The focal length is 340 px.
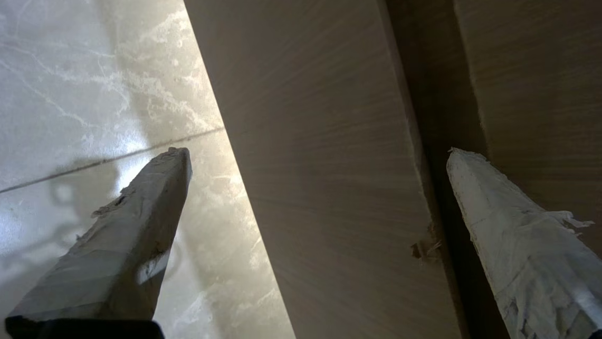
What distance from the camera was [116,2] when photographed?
1.666ft

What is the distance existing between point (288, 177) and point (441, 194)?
0.430 feet

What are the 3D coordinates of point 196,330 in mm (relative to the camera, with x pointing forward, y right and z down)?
(539, -170, 261)

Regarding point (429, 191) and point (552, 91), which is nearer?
point (552, 91)

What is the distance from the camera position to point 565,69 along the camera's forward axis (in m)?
0.095

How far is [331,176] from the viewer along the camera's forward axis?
8.03 inches

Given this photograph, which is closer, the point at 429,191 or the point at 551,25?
the point at 551,25

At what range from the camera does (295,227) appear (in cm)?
27.3

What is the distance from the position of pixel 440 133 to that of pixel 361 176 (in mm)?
48

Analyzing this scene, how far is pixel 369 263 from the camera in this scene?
0.642 feet

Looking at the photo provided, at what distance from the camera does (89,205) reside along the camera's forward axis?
0.482 metres

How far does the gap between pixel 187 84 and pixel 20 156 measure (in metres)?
0.249

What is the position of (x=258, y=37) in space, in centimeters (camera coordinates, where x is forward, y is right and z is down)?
(23.0, -2.9, -8.8)

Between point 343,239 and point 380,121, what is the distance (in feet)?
0.287

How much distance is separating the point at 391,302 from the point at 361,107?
10.9cm

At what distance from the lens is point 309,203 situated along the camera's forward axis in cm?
23.9

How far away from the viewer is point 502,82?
11.1cm

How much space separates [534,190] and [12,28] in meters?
0.606

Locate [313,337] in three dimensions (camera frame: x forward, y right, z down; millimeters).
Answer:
(325, 12, 162)

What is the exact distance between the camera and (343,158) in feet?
0.615

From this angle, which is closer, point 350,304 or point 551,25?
point 551,25

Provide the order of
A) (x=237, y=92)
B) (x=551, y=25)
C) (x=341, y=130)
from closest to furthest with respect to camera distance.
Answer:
1. (x=551, y=25)
2. (x=341, y=130)
3. (x=237, y=92)

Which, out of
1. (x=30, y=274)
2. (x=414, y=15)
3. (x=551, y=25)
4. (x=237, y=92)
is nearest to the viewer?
(x=551, y=25)
